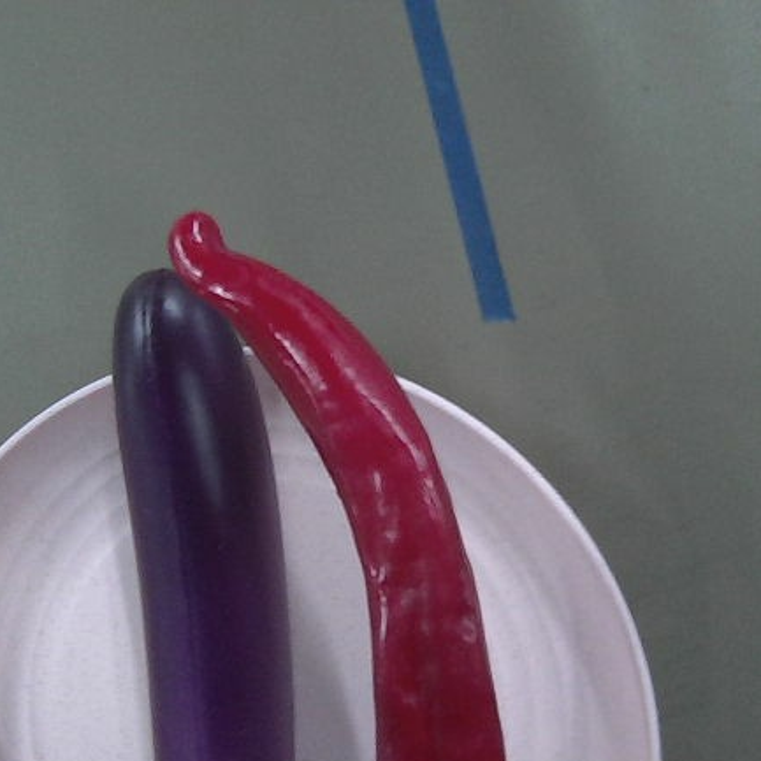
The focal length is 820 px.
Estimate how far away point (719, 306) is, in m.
0.248
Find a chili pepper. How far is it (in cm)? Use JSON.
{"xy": [440, 742], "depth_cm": 13.8}
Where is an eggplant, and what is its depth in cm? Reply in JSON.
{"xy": [197, 464], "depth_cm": 21.2}
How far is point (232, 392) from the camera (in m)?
0.219
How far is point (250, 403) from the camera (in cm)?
22.3
